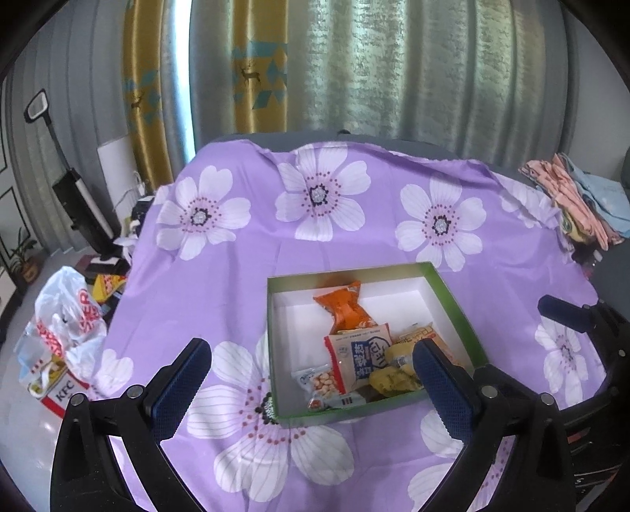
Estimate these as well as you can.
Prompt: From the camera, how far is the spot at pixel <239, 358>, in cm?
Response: Roughly 31.5 centimetres from the viewpoint.

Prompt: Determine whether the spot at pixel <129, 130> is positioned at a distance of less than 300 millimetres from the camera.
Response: No.

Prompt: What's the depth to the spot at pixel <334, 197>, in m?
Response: Somewhere near 0.519 metres.

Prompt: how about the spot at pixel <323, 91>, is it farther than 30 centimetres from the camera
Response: Yes.

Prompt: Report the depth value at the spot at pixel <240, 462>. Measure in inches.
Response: Roughly 8.2 inches.

